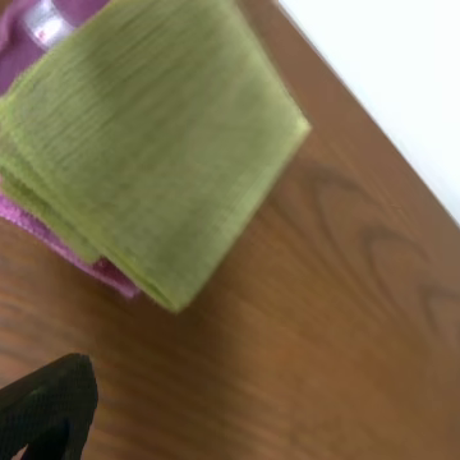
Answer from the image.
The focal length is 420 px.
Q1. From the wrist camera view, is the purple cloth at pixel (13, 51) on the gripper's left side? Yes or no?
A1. Yes

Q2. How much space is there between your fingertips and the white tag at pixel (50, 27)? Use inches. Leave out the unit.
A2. 7.9

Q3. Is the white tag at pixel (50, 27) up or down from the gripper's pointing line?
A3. up

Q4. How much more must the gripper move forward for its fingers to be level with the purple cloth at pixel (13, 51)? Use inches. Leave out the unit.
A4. 6.1

